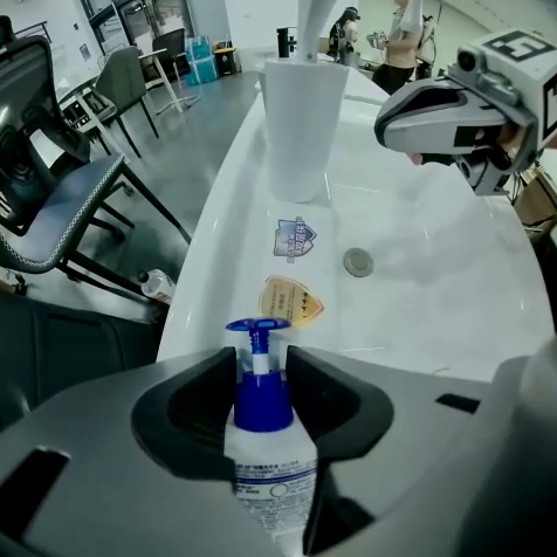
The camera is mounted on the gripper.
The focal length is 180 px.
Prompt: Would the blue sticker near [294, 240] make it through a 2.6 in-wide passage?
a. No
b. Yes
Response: b

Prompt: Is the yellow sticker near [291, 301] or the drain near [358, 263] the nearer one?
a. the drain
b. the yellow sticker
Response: b

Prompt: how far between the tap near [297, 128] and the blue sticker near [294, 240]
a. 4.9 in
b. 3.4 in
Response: b

